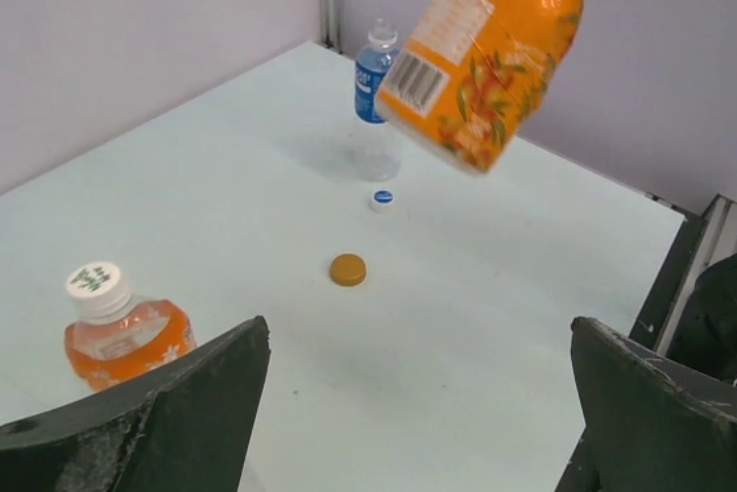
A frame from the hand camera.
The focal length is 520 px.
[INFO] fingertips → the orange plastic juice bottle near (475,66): 11.0 cm
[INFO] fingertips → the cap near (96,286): 22.8 cm
